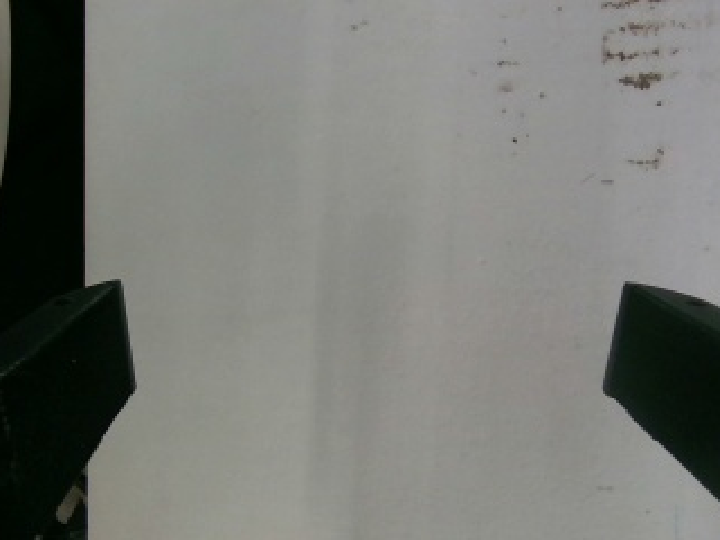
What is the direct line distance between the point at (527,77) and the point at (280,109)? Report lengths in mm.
104 millimetres
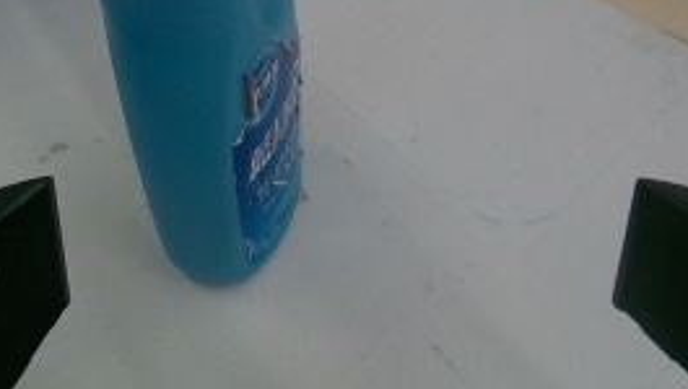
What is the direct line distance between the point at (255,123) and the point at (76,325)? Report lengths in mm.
123 millimetres
